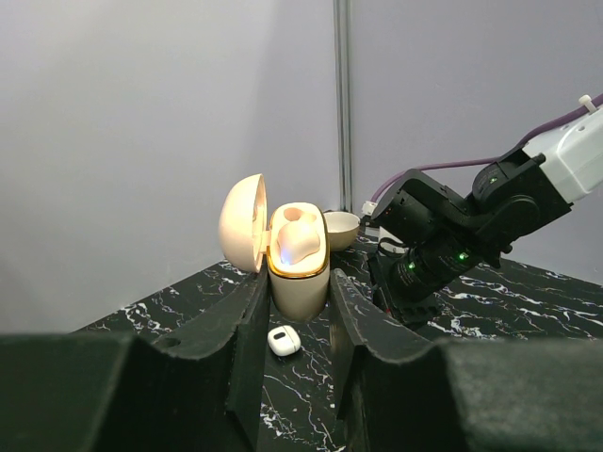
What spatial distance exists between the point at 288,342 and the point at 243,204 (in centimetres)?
45.8

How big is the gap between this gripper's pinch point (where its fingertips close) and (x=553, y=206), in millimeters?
288

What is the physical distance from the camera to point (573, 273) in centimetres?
72.9

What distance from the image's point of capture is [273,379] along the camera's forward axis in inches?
20.40

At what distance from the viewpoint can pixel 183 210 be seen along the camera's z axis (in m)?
0.74

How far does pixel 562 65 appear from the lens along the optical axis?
63.9 cm

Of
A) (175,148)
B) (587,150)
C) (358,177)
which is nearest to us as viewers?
(587,150)

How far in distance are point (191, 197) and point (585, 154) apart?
0.64 m

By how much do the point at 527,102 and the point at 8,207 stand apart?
90.1 cm

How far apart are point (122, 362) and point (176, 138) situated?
72.1 cm

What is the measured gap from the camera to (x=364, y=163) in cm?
101.5

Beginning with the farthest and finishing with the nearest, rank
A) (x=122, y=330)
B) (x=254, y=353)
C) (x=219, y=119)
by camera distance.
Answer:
(x=219, y=119)
(x=122, y=330)
(x=254, y=353)

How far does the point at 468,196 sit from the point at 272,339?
0.35m

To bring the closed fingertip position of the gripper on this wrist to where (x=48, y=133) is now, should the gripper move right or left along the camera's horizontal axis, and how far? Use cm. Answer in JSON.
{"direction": "left", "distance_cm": 38.0}

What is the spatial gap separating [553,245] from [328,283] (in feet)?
2.60

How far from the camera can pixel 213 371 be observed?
51mm

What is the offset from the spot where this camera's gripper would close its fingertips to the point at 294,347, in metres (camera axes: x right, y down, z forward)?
(-0.011, 0.158, 0.401)

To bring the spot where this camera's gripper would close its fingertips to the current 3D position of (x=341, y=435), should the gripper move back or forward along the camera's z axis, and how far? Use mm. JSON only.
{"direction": "back", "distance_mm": 59}

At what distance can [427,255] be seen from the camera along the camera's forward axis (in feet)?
1.30

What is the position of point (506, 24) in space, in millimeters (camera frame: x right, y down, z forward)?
(378, -382, 674)

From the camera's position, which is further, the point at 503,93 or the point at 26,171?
the point at 503,93

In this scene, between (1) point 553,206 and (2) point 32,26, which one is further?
(2) point 32,26

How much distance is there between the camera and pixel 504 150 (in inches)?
29.46

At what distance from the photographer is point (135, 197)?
0.67 m

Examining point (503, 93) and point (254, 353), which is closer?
point (254, 353)

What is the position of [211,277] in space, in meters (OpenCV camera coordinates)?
(-0.194, 0.102, 0.782)

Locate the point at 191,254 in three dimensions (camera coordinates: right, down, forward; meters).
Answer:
(-0.238, 0.054, 0.787)
